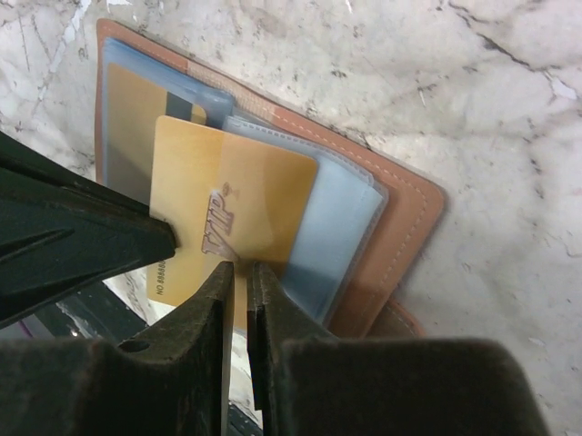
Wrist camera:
Could you figure out which of pixel [345, 385] and pixel [23, 210] is farther away?
Answer:
Pixel [23, 210]
Depth estimate for pixel [435, 191], please. (in centimetres)
Answer:
11.0 cm
Between pixel [399, 302] and pixel [205, 315], which is at greater depth?
Answer:
Pixel [399, 302]
I'm trying to tell which is farther from the camera, pixel [61, 66] or pixel [518, 334].
Answer:
Pixel [61, 66]
how far between pixel [435, 191] and pixel [205, 315]
(in centimetres)
Answer:
6.9 cm
how far apart pixel [399, 302] and pixel [23, 210]
(in centimetres)
Answer:
12.3 cm
